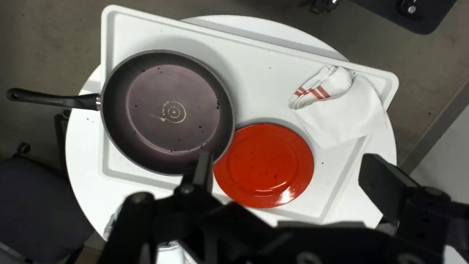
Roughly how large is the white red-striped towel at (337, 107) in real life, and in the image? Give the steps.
True size ≈ 18.2 cm
Endpoints: (317, 74), (357, 138)
Size in pixels = √((357 − 317)² + (138 − 74)²) = 75 px
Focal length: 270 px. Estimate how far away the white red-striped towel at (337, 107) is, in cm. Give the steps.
Depth = focal length × true size / size in pixels = 270 × 18.2 / 75 = 65.5 cm
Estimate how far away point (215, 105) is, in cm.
64.7
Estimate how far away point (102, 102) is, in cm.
61.4
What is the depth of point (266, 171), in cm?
71.5
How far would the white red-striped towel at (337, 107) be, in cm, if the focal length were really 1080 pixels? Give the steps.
Depth = focal length × true size / size in pixels = 1080 × 18.2 / 75 = 262.1 cm
